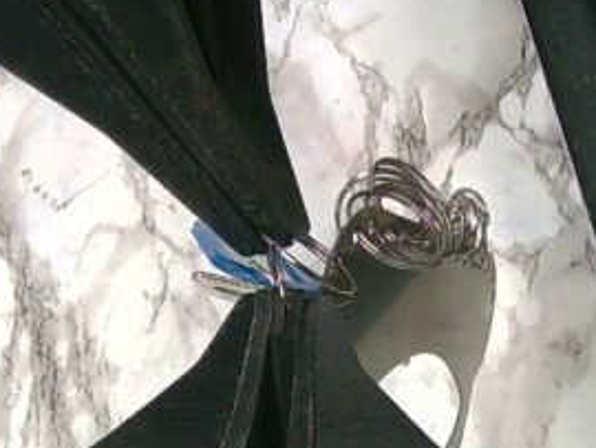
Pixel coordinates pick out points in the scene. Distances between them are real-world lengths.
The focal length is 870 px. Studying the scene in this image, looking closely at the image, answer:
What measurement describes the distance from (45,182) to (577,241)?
0.919 feet

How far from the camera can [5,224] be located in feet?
1.530

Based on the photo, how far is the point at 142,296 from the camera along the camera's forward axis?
1.332 ft

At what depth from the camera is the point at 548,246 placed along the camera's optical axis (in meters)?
0.331

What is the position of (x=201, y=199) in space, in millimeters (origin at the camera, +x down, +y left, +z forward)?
(-4, 17, 153)

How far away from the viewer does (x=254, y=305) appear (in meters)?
0.137

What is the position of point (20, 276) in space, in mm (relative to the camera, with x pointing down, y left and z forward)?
(27, 141, 445)

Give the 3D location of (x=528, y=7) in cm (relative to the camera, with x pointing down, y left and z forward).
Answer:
(-9.8, -10.4, 38.5)

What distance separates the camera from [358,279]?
0.174 meters

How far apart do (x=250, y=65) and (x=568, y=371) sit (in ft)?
0.649

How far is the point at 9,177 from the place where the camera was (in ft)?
1.575

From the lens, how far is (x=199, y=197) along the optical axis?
0.152m

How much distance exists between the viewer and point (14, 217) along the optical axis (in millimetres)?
465

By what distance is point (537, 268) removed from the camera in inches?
12.96

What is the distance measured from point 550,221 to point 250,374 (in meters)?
0.252

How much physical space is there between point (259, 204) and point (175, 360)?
24.1cm
